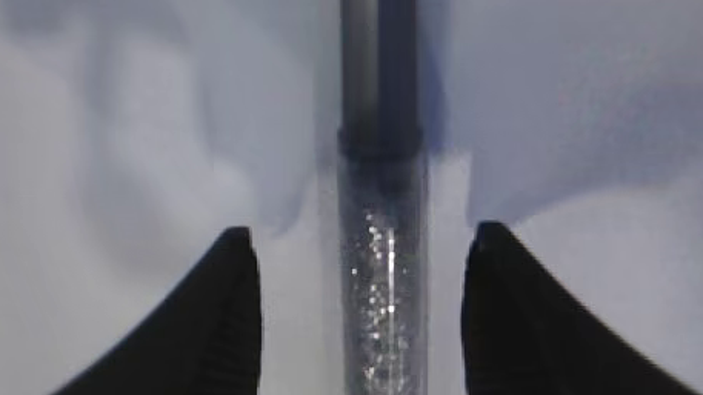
### what's the in-plane offset to the silver glue pen from the tool tip's line
(Unit: mm) No need to be exact. Answer in a sentence.
Aiming the tool tip at the silver glue pen without moving forward requires 4 millimetres to the right and 12 millimetres up.

